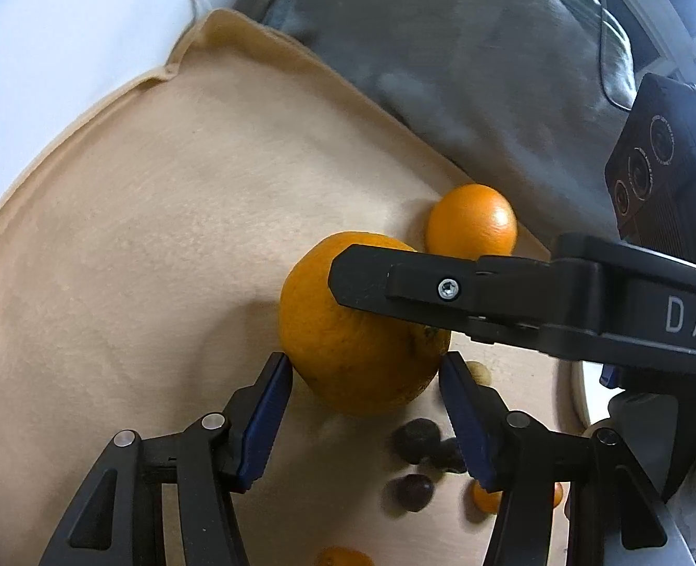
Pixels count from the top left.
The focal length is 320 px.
Question: Would the surface at (409,183) be more than 60 centimeters from the camera in this shot?
Answer: No.

Question: Which one is more distant from the lens: the surface at (346,484) or the surface at (544,463)?
Answer: The surface at (346,484).

Question: What's the range from the camera to the surface at (349,336)?
Answer: About 10.1 centimeters.

